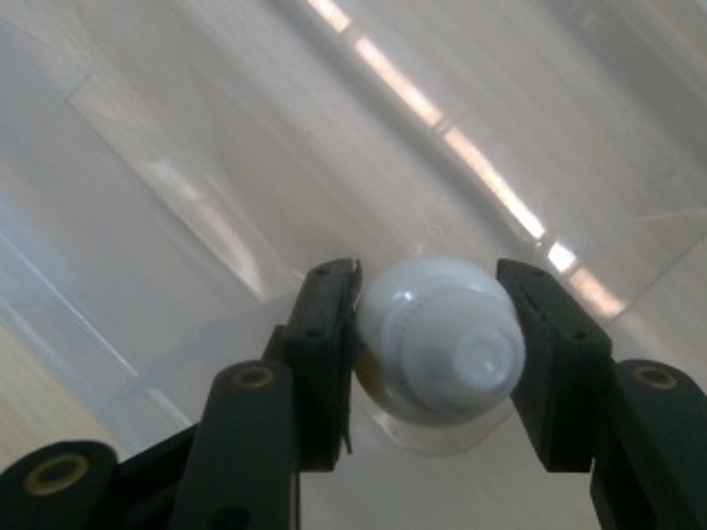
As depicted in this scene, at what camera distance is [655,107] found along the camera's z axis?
17.8 cm

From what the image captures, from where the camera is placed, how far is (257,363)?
74 millimetres

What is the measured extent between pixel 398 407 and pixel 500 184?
0.421ft

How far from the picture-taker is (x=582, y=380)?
0.07m

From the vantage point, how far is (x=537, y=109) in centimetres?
18.2

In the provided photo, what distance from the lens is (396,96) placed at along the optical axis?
187mm

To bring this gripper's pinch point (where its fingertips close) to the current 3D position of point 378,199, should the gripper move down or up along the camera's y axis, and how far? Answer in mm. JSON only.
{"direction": "up", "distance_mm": 32}

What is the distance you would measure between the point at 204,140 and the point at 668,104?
18.2 cm

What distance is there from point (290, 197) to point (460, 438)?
4.64 inches

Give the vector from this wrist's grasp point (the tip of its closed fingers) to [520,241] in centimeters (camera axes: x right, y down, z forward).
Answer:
(5.1, -1.6, 7.4)

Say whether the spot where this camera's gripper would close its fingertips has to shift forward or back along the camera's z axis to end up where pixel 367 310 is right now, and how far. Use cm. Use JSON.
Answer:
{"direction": "back", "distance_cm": 2.8}

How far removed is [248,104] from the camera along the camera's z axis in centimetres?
19.2

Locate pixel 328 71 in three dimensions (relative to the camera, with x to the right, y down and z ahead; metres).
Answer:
(-0.010, -0.076, 0.189)

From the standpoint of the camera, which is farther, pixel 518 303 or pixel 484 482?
pixel 484 482

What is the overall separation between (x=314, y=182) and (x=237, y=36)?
2.57 inches

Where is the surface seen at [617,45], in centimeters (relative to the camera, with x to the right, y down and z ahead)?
(10.2, -8.5, 17.8)

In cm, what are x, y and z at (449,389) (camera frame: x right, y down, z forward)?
(1.4, 1.8, 7.0)

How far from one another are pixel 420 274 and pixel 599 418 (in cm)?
3.6

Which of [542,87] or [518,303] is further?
[542,87]

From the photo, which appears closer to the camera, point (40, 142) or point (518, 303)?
point (518, 303)

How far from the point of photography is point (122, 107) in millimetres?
197

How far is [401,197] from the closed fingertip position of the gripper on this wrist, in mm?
84

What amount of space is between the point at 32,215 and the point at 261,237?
96mm

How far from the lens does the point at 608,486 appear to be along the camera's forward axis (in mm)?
67

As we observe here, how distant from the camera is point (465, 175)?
0.610ft
